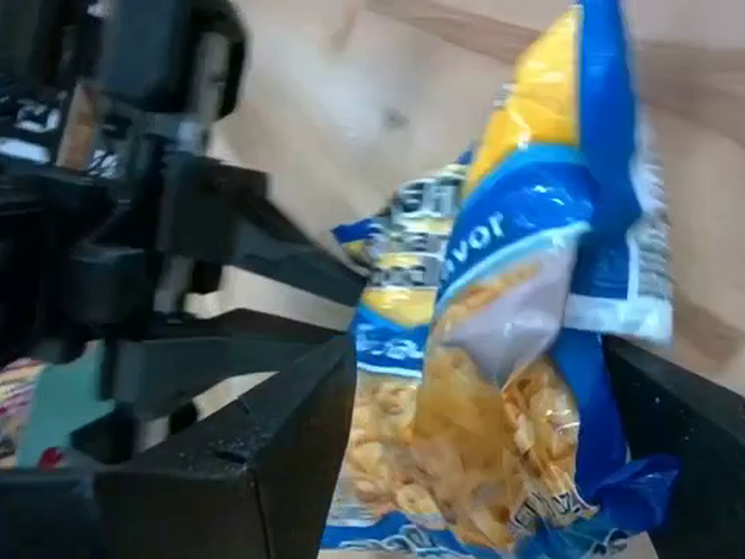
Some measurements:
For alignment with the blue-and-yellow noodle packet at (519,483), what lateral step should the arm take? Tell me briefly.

0.5cm right or so.

